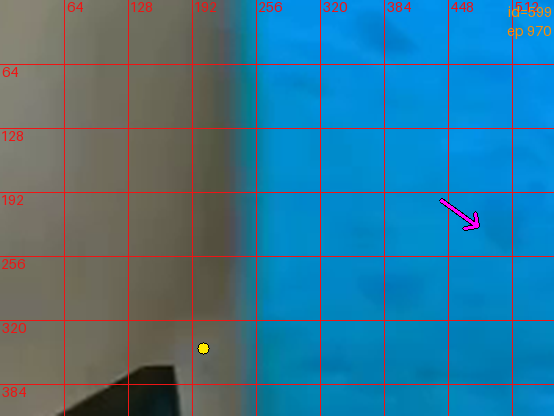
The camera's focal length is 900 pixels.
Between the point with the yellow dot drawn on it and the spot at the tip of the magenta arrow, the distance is 5 centimeters.
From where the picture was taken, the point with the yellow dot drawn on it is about 13 centimeters away.
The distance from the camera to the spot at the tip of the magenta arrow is 10 centimeters.
